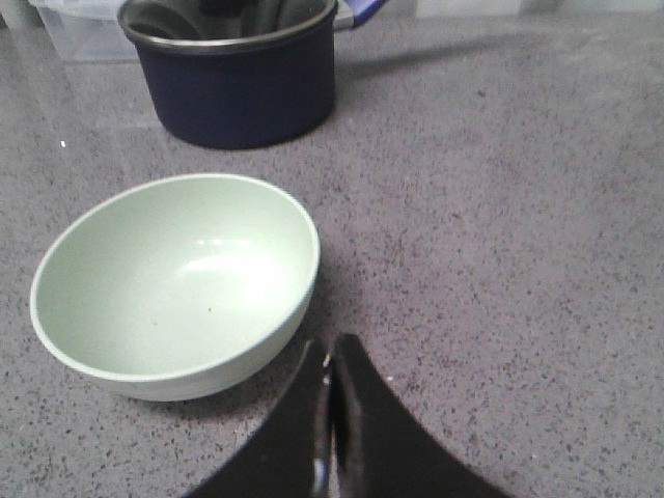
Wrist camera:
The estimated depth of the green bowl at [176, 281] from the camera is 31 cm.
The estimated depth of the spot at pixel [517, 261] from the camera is 31 cm.
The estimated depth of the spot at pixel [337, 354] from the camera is 10 cm.
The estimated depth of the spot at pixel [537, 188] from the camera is 36 cm.
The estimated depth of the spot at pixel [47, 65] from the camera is 55 cm.
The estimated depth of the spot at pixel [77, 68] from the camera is 54 cm.
